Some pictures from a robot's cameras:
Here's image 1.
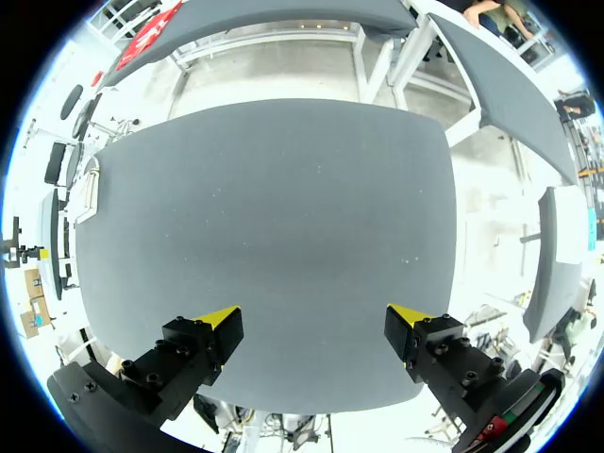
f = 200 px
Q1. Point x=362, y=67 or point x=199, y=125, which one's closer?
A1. Point x=199, y=125

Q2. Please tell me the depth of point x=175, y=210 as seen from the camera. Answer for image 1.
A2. 33.0 cm

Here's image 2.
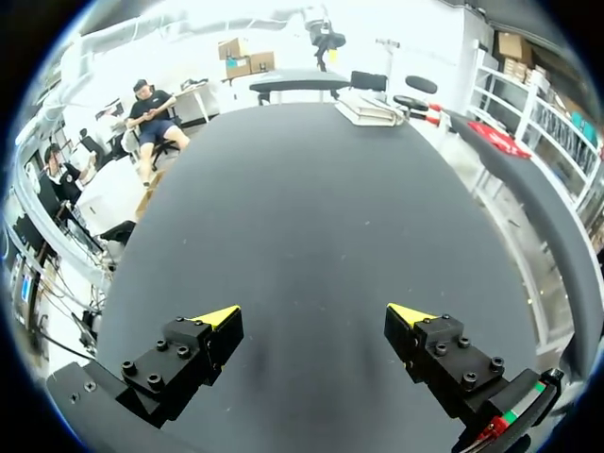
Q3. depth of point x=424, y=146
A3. 44.4 cm

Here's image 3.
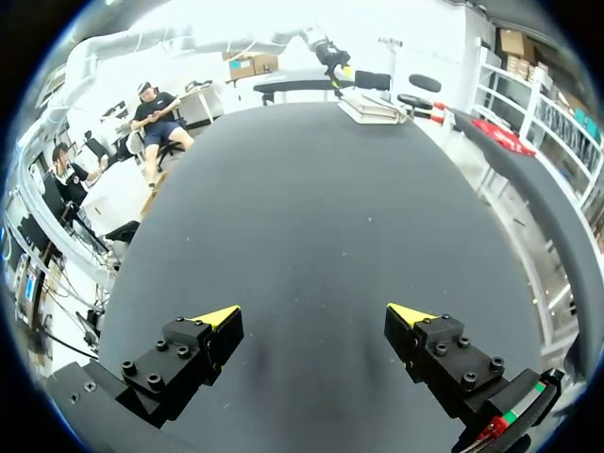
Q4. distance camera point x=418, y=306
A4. 19.0 cm

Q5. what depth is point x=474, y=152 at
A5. 201.9 cm

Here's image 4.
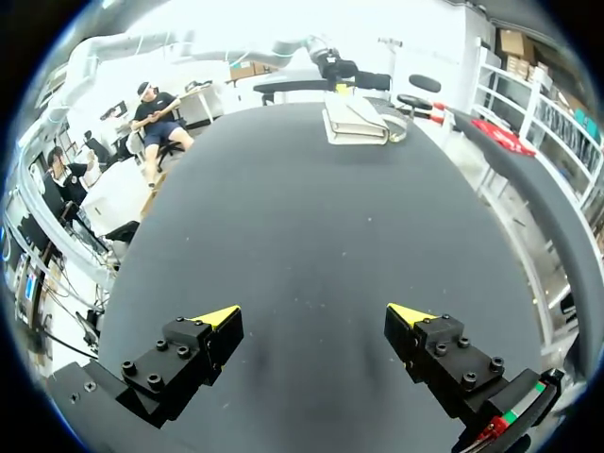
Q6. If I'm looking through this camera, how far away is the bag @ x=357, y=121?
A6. 37.2 cm

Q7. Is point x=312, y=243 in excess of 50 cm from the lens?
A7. No

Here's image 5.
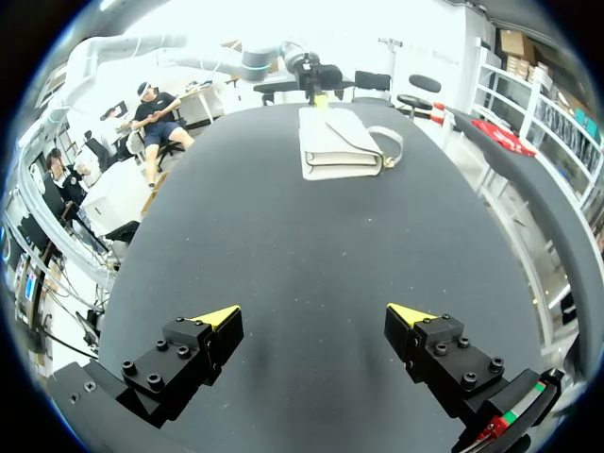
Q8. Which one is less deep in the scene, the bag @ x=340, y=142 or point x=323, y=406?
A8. Point x=323, y=406

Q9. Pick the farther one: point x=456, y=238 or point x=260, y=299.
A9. Point x=456, y=238

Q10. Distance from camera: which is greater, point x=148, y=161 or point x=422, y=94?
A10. Point x=422, y=94

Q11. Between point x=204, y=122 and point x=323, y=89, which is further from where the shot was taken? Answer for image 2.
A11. Point x=204, y=122

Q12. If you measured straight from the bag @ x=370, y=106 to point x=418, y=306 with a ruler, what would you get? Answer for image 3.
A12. 51.7 cm

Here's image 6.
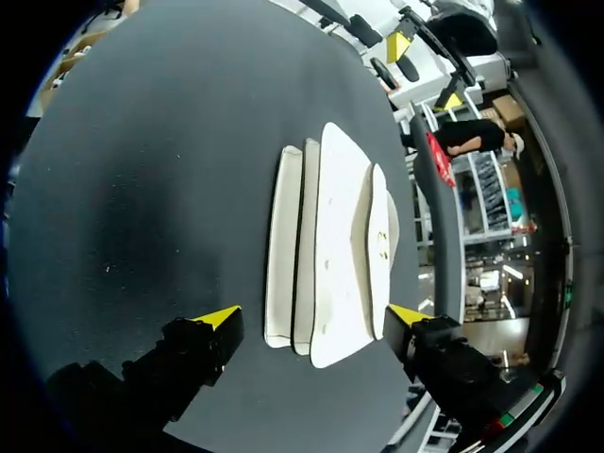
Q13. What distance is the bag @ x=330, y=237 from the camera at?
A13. 14.5 cm

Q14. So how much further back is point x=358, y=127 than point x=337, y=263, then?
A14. 18.2 cm

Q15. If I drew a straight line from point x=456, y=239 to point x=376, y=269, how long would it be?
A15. 126.4 cm

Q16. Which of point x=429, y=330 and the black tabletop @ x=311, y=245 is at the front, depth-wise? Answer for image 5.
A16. Point x=429, y=330

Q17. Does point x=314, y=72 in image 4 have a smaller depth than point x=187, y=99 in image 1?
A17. No

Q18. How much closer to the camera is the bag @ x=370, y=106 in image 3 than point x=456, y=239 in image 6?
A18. 61.3 cm

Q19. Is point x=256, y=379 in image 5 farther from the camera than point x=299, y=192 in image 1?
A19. No

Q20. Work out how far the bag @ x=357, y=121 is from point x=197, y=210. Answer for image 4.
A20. 35.9 cm

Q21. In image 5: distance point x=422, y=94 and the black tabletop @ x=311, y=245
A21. 260.2 cm

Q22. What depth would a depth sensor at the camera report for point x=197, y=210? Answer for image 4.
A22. 28.9 cm

